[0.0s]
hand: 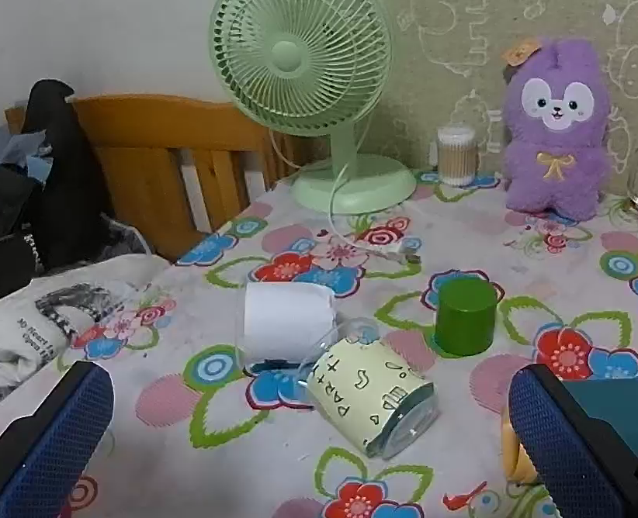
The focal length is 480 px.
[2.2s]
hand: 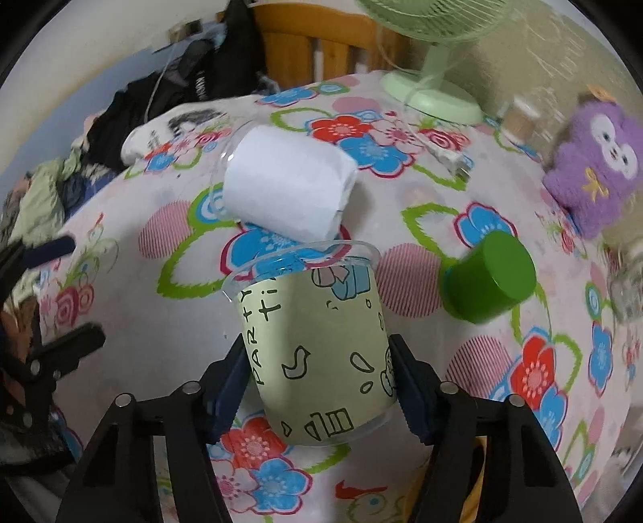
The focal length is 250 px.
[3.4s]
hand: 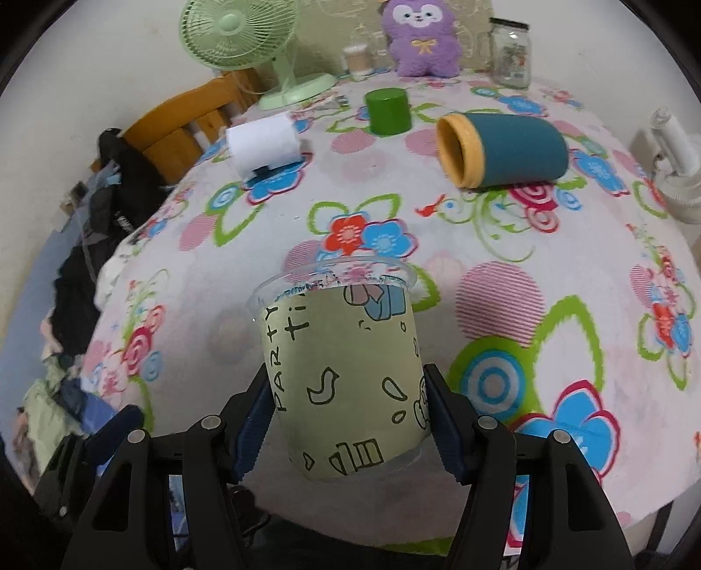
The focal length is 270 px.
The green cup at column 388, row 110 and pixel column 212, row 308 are 10 in apart.
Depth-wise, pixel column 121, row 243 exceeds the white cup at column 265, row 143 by 12 in.
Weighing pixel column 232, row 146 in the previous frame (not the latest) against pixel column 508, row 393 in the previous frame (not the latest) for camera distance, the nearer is pixel column 508, row 393 in the previous frame (not the latest).
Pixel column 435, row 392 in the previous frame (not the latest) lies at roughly 3 in from the camera.
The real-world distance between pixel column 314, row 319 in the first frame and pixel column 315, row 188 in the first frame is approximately 12 in.
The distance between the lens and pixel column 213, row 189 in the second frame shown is 8 in.
